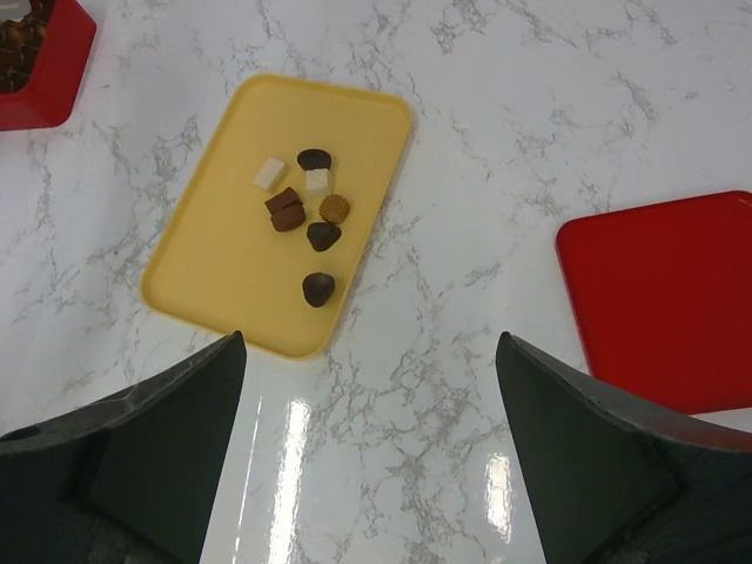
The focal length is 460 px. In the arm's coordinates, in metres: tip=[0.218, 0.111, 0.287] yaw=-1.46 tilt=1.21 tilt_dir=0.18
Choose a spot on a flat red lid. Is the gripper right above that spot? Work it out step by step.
Flat red lid: pixel (658, 294)
Spot straight below the gripper: (426, 409)
Gap right in the image ≈ 0.208 m
Gap up in the image ≈ 0.094 m
Image right, in the arm's axes = (cos(yaw), sin(yaw)) = (cos(-1.46), sin(-1.46)) = (0.111, -0.994)
Image up, in the arm's axes = (-sin(yaw), cos(yaw)) = (0.994, 0.111)
Move = gap right * image right + gap up * image up = 0.208 * (0.111, -0.994) + 0.094 * (0.994, 0.111) = (0.117, -0.196) m
Goal = tip + move = (0.218, 0.111) + (0.117, -0.196) = (0.335, -0.085) m
Distance to move = sqrt(0.117^2 + (-0.196)^2) = 0.228 m
Lined up (within 0.02 m)? 0.228 >= 0.02, so no
